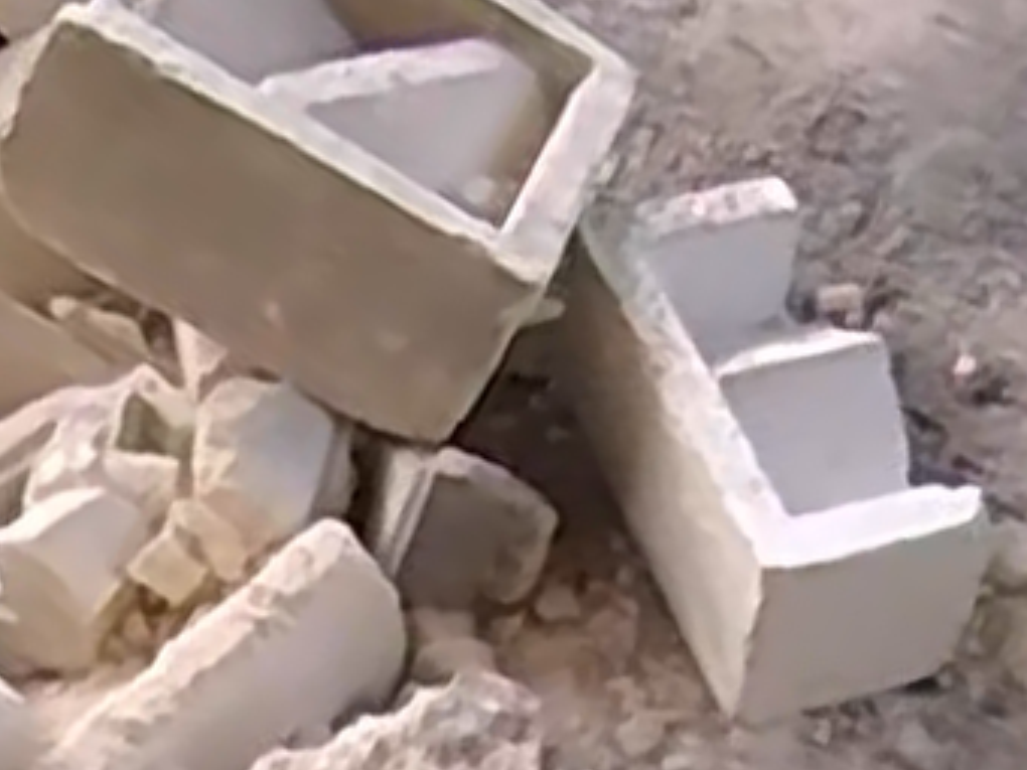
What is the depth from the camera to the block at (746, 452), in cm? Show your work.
Edge pixels: (648, 202), (888, 692)
Physical span across the view ~ 22.4 cm
Span in pixels = sqrt((888 - 648)**2 + (692 - 202)**2) = 546 px
Focal length ~ 2150 px
Distance = focal length * physical span / span in pixels = 2150 * 22.4 / 546 = 88.2 cm
